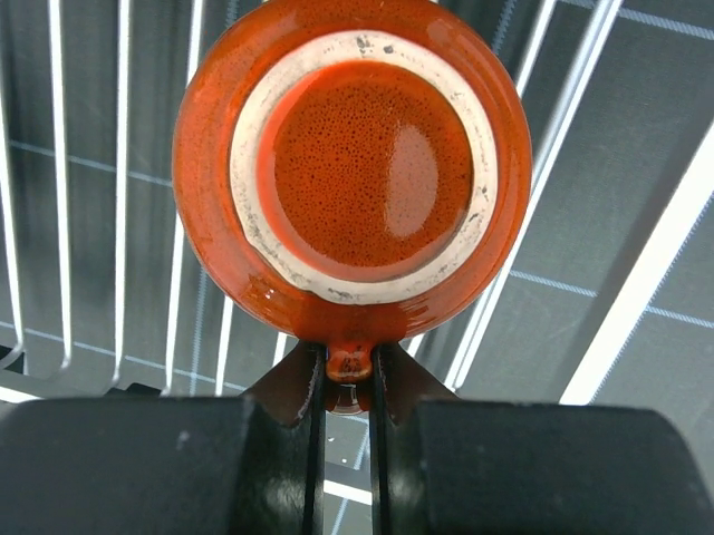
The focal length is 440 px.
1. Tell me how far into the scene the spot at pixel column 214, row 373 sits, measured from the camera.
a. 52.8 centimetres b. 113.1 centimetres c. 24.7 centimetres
c.
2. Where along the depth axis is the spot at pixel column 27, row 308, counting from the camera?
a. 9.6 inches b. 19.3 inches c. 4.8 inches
a.
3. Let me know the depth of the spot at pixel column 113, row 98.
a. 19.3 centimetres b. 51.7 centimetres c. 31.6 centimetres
a.
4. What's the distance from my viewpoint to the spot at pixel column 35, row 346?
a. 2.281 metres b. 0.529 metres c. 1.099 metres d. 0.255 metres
d.
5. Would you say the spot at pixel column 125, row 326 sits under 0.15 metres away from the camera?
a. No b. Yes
a.
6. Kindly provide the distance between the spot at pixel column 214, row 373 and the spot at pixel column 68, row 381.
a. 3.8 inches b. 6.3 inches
a.
